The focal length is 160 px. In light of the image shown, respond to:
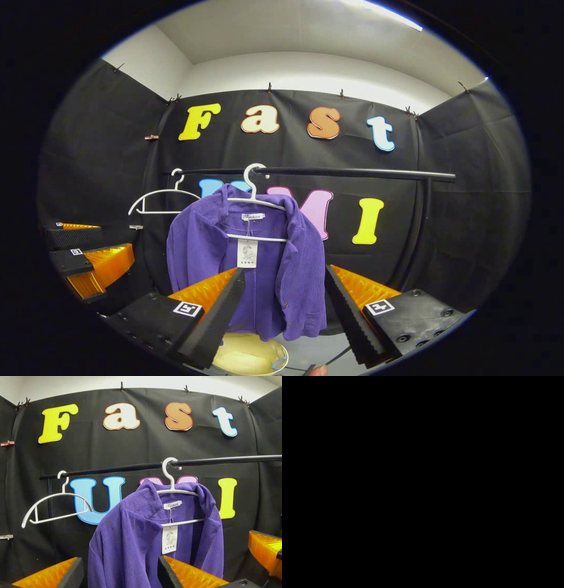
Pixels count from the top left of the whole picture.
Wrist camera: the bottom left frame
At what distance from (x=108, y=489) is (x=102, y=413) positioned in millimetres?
557

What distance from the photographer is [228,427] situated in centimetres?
96.7

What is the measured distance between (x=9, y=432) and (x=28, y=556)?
1.049m

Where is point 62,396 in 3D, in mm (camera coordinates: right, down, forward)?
(-557, -735, 907)

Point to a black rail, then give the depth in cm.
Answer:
[229,460], 36.0 cm

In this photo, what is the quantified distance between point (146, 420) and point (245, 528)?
112.1 cm

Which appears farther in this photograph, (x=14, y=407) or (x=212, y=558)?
(x=14, y=407)

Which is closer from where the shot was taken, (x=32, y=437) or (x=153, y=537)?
(x=153, y=537)

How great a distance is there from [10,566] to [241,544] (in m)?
1.711

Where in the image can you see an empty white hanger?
(54, 507)

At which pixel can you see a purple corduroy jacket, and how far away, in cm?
(146, 551), 39.9 cm

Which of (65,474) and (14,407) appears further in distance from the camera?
(14,407)

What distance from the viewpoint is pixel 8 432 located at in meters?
0.793

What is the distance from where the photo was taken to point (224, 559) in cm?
93.0

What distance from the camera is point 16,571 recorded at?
0.690m

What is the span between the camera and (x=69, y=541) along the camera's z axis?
860 mm

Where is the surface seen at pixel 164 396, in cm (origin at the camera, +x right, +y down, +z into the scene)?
(18.8, -68.6, 97.0)

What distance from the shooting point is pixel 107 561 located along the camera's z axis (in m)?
0.334

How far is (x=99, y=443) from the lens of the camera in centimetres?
91.1

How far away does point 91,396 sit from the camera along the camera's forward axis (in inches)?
36.57
